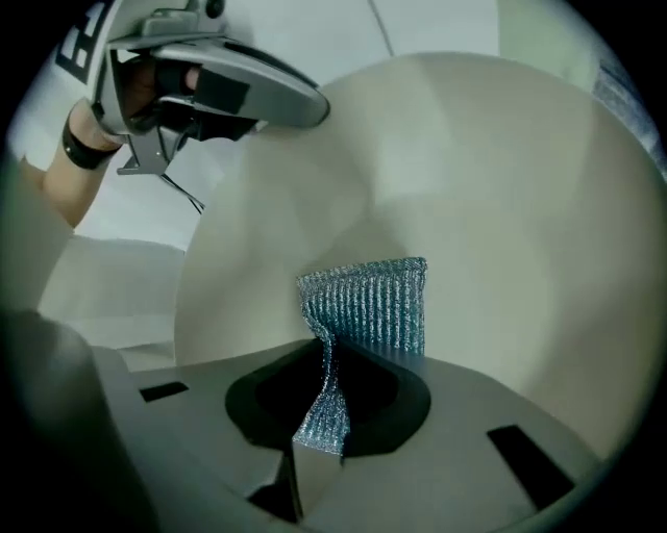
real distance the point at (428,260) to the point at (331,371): 10 centimetres
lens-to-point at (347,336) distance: 10 centimetres
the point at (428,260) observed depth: 9 centimetres
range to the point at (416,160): 10 centimetres
